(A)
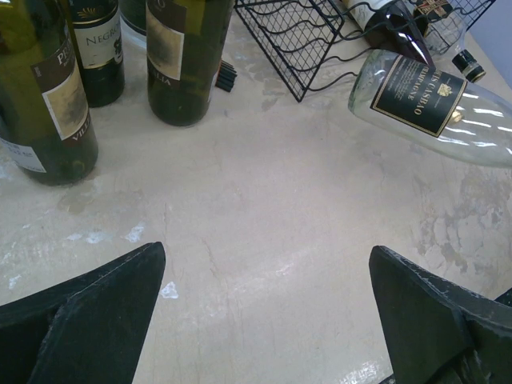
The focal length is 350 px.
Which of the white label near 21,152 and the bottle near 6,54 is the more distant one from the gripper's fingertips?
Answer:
the white label
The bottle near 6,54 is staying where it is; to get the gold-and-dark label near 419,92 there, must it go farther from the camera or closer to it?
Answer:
closer
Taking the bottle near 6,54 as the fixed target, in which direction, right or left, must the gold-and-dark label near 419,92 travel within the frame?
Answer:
left
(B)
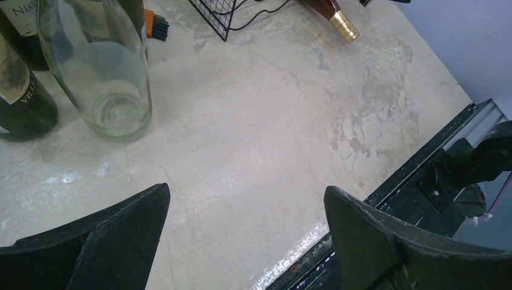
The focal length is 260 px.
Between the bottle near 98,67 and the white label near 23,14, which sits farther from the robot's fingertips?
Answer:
the white label
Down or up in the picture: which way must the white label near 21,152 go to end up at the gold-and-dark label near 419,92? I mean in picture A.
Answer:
up
